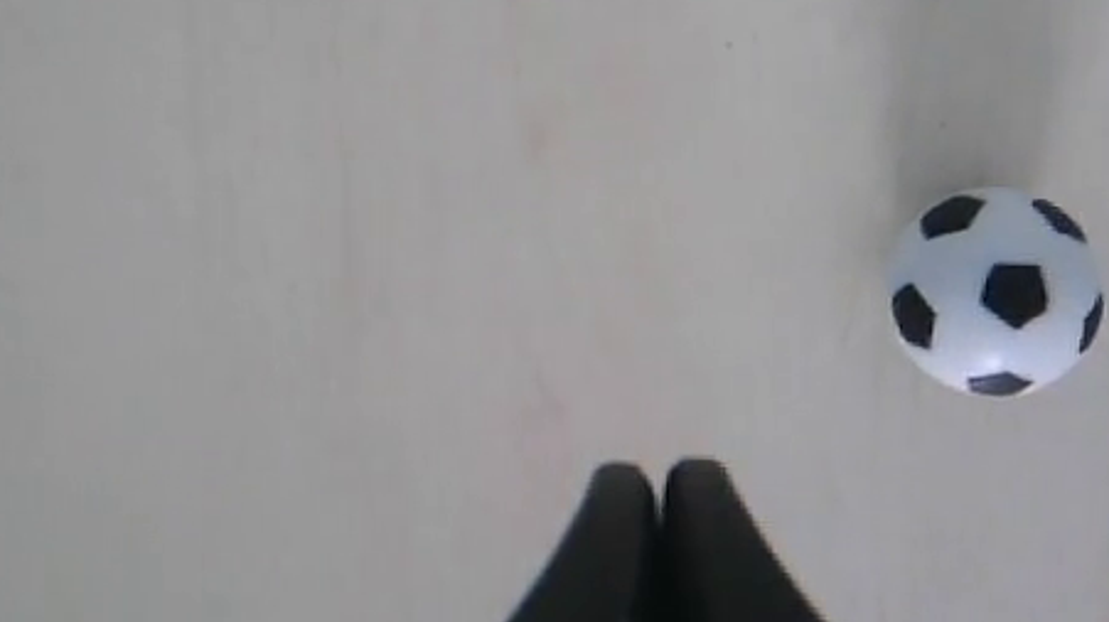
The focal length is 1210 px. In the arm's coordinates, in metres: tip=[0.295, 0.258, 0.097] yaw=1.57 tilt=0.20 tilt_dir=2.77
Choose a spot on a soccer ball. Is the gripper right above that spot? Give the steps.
Soccer ball: pixel (999, 303)
Spot straight below the gripper: (617, 305)
Gap right in the picture: about 0.059 m
Gap up in the picture: about 0.009 m
Picture right, in the arm's axes = (cos(yaw), sin(yaw)) = (cos(1.57), sin(1.57)) = (0.001, 1.000)
Picture up, in the arm's axes = (-sin(yaw), cos(yaw)) = (-1.000, 0.001)
Move = gap right * picture right + gap up * picture up = 0.059 * (0.001, 1.000) + 0.009 * (-1.000, 0.001) = (-0.009, 0.059) m
New position = tip + move = (0.295, 0.258) + (-0.009, 0.059) = (0.286, 0.317) m
Length of the move = sqrt((-0.009)^2 + 0.059^2) = 0.060 m
Lined up (within 0.02 m)? 0.060 >= 0.02, so no
